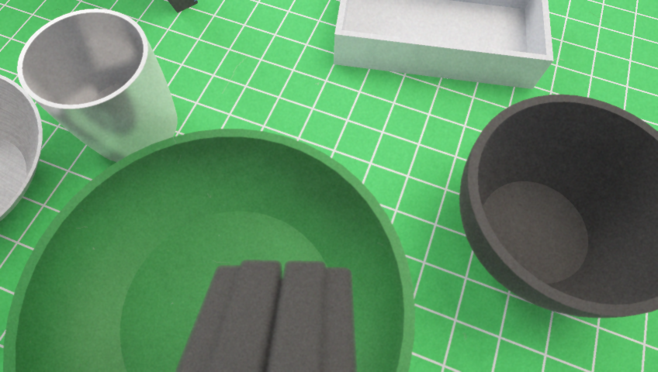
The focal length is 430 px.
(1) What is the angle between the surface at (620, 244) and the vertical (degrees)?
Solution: 31
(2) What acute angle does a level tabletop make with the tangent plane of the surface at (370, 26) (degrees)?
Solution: 0
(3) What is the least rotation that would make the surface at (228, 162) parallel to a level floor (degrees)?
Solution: 55
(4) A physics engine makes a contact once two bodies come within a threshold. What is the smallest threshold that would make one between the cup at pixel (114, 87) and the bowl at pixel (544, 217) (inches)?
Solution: 5.3
